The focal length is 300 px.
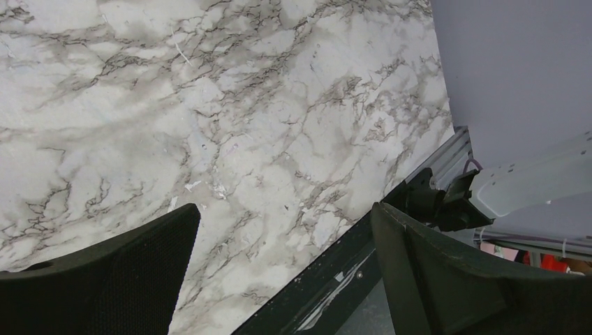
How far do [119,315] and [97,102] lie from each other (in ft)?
0.778

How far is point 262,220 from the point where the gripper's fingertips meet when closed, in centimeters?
23.0

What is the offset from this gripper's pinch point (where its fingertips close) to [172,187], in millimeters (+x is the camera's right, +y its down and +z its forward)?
(-118, -3, 152)

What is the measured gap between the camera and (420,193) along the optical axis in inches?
21.89

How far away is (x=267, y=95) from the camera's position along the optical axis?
14.71 inches

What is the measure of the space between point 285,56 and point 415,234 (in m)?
0.341

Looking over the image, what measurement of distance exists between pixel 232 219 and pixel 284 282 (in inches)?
4.61

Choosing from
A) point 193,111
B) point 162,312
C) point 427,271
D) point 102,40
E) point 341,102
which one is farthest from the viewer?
point 341,102

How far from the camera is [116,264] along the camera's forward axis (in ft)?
0.269

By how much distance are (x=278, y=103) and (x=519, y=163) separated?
0.344m

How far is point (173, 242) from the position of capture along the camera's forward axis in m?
0.120

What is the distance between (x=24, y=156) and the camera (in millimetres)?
230

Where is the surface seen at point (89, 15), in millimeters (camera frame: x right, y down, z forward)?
(-178, -132, 254)

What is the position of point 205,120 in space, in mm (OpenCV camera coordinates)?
(-99, -54, 322)

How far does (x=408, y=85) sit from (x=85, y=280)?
609 mm

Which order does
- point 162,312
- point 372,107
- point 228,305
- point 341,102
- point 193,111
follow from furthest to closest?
point 372,107, point 341,102, point 228,305, point 193,111, point 162,312

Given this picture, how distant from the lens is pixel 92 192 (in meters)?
0.258

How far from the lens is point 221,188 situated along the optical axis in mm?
336

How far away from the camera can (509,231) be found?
76.6 cm

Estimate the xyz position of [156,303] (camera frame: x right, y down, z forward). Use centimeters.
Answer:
(-5.0, 4.7, 10.5)

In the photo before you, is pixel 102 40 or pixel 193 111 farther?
pixel 193 111

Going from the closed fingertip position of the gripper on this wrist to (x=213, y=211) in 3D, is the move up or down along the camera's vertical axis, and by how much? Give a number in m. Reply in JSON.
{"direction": "down", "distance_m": 0.026}

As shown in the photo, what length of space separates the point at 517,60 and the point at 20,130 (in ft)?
2.577

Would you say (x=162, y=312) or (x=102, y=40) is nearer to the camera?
(x=162, y=312)

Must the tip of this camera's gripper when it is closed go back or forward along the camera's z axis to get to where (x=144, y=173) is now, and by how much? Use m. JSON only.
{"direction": "forward", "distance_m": 0.135}

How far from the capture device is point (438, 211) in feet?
1.689

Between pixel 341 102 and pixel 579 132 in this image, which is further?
pixel 579 132
